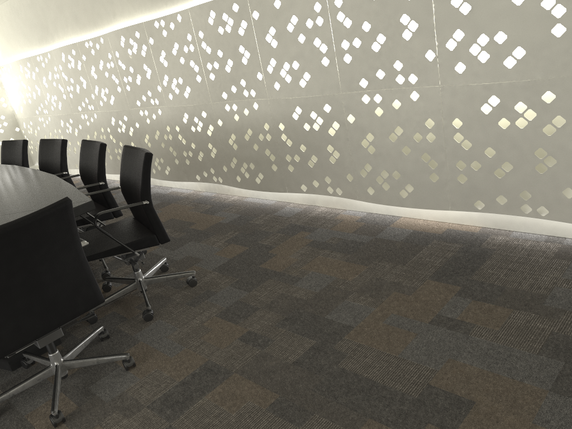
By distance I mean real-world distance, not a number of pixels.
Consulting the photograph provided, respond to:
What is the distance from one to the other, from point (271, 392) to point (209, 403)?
22cm

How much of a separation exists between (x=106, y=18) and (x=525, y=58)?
11.5 feet

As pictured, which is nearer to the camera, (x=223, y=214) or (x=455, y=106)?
(x=455, y=106)

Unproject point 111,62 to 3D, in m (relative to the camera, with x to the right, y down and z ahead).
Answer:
(-1.57, -1.37, 4.46)

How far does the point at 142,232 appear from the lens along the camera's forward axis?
2417 millimetres

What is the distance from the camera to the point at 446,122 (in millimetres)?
2428

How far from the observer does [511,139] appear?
2.24 meters

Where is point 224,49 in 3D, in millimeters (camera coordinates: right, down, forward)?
(-411, -1096, 3301)

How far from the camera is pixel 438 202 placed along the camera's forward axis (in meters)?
2.63

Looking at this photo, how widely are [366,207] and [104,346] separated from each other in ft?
5.57

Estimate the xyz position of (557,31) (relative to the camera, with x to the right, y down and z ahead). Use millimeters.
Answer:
(1108, -750, 2024)

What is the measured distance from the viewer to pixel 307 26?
9.10 feet

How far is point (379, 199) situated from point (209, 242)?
1091 millimetres

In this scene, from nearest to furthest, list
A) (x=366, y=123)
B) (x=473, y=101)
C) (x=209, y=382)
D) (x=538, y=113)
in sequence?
(x=209, y=382) → (x=538, y=113) → (x=473, y=101) → (x=366, y=123)

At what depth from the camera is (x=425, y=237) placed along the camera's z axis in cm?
261

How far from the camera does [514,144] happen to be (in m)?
2.25

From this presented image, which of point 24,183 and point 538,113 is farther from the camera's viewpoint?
point 24,183

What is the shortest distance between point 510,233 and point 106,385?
1.98 meters

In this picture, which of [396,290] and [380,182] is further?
[380,182]

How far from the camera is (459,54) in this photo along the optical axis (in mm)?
2250

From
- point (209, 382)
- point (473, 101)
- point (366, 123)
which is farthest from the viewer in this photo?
point (366, 123)

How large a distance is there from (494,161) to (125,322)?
6.31ft

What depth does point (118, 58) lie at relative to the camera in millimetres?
4228
